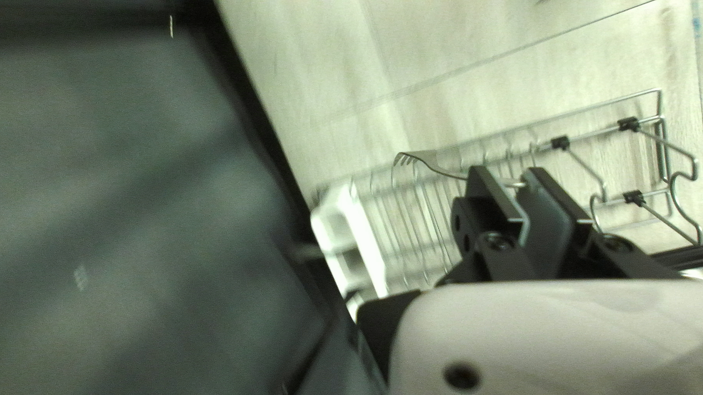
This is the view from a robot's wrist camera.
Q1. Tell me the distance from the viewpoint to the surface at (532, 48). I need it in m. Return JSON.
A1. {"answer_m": 0.430}

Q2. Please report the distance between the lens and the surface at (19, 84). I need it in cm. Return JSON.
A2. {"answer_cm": 28.9}

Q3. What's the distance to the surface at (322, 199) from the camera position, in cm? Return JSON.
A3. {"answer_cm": 54.2}

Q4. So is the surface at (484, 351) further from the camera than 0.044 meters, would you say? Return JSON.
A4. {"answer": true}

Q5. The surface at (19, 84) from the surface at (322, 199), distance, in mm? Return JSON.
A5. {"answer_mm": 337}

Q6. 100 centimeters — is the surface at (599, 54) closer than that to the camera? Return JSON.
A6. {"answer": true}

